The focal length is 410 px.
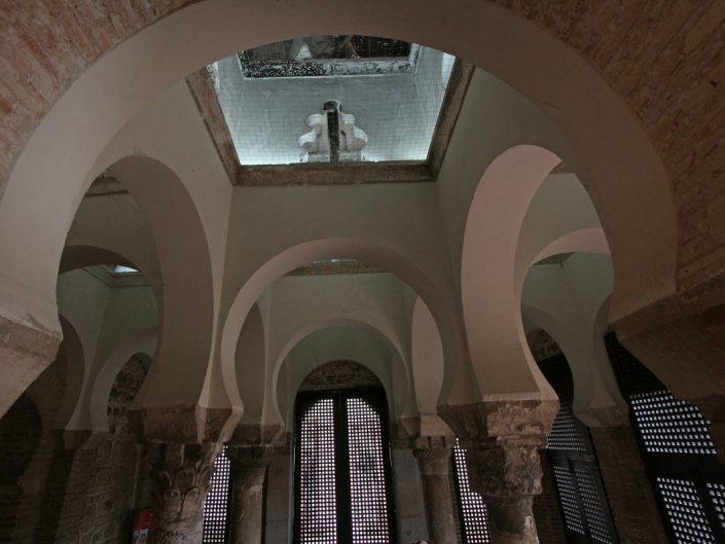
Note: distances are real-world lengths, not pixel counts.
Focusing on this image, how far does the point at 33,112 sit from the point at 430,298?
407 cm

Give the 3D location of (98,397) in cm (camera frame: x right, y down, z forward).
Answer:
(-464, 220, 704)

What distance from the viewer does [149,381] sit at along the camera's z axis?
3826 mm

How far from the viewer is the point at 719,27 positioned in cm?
133

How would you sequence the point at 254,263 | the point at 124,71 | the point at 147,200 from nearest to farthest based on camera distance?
the point at 124,71, the point at 147,200, the point at 254,263

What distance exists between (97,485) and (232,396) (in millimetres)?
6132

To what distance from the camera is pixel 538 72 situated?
2.14 meters

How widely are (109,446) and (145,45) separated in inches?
340

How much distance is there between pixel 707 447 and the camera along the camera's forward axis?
620 centimetres

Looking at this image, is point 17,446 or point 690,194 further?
point 17,446

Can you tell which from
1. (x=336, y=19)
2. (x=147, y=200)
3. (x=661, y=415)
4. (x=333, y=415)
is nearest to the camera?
(x=336, y=19)

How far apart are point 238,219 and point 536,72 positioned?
3.67 m

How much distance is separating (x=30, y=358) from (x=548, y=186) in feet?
17.9

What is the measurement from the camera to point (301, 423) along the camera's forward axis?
1135cm

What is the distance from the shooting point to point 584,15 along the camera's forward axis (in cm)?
173

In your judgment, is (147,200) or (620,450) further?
(620,450)

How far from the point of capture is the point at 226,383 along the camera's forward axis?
162 inches

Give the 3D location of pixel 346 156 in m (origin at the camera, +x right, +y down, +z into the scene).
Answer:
(-0.23, -1.57, 5.60)

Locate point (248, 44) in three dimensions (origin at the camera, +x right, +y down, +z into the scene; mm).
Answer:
(-689, -1368, 2446)

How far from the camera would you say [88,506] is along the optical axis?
7555 millimetres

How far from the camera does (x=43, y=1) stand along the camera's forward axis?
4.79 ft

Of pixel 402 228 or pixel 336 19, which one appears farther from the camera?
pixel 402 228

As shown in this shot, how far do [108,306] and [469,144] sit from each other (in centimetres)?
697
